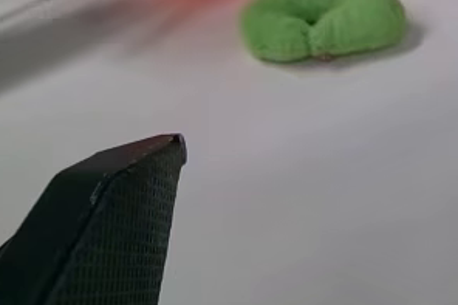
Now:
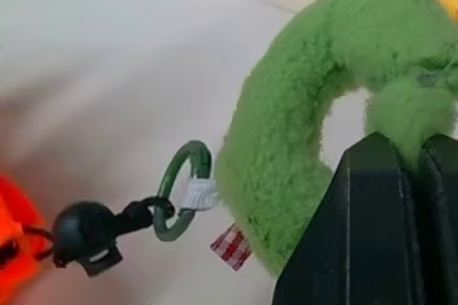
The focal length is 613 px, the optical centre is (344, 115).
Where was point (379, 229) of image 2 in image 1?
on the gripper
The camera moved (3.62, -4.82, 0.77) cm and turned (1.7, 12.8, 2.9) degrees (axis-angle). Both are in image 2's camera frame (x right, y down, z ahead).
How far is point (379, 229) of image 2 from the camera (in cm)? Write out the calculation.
Same point in image 1: it moves with the camera, so can't triangulate
Estimated depth ≈ 6.9 cm
